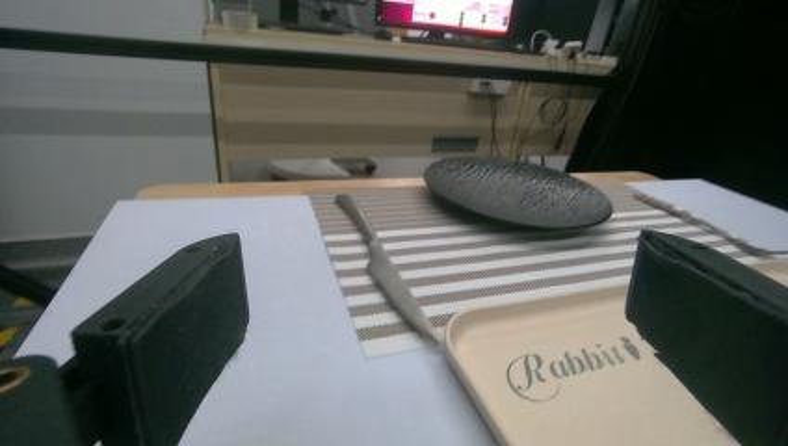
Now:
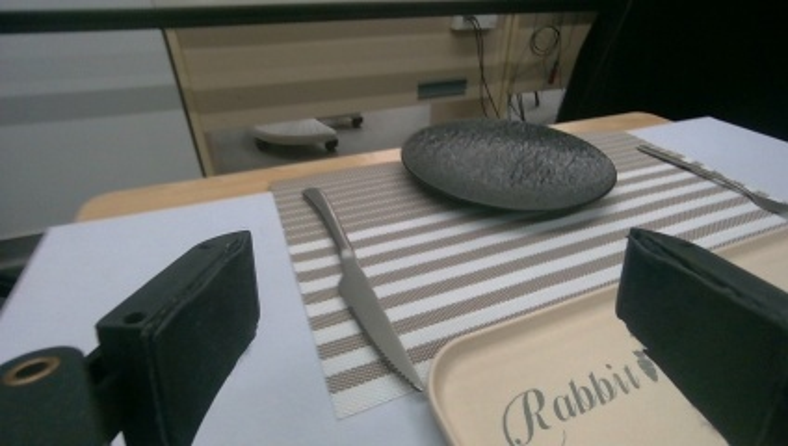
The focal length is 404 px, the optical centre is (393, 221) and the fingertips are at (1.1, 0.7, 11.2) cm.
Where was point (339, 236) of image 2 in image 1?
[368, 231]
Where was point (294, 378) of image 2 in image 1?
[329, 327]
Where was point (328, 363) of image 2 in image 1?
[357, 320]
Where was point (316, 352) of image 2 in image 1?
[348, 311]
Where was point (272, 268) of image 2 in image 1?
[308, 249]
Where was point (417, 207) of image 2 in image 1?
[436, 219]
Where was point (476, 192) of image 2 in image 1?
[489, 211]
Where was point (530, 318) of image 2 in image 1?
[532, 303]
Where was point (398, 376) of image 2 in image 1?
[419, 334]
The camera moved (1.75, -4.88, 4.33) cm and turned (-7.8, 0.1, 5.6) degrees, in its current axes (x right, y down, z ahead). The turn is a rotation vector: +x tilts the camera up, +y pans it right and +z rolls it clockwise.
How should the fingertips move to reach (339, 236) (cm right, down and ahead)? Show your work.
Same point in image 1: (368, 231)
Lens distortion: small
Without the rotation = (368, 231) rotated by (7.8, -0.1, -5.6) degrees = (366, 178)
Parallax in y = 178 - 236 = -58 px
Pixels from centre = 178 - 221 = -43 px
Depth = (focal length * move down - pixels from centre * move ahead) / parallax = (404 * (-4.88) - (-43) * 4.33) / (-58) = (-1971.52 - (-186.19)) / (-58) = -1785.33 / (-58) = 30.8 cm
Right of the camera = (x - centre x) * depth / focal length = (339 - 393) * 30.8 / 404 = -4.1 cm
Down from the camera = (y - centre y) * depth / focal length = (236 - 221) * 30.8 / 404 = 1.1 cm
Offset = (right, down, depth) - fingertips = (-4.1, 1.1, 30.8) - (1.1, 0.7, 11.2) = (-5.2, 0.4, 19.6) cm
Between the fingers? no
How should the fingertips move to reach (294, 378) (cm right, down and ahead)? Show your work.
Same point in image 1: (329, 327)
Lens distortion: small
Without the rotation = (329, 327) rotated by (7.8, -0.1, -5.6) degrees = (338, 276)
Parallax in y = 276 - 378 = -102 px
Pixels from centre = 276 - 221 = 55 px
Depth = (focal length * move down - pixels from centre * move ahead) / parallax = (404 * (-4.88) - 55 * 4.33) / (-102) = (-1971.52 - 238.15) / (-102) = -2209.67 / (-102) = 21.7 cm
Right of the camera = (x - centre x) * depth / focal length = (294 - 393) * 21.7 / 404 = -5.3 cm
Down from the camera = (y - centre y) * depth / focal length = (378 - 221) * 21.7 / 404 = 8.4 cm
Offset = (right, down, depth) - fingertips = (-5.3, 8.4, 21.7) - (1.1, 0.7, 11.2) = (-6.4, 7.7, 10.5) cm
Between the fingers? no
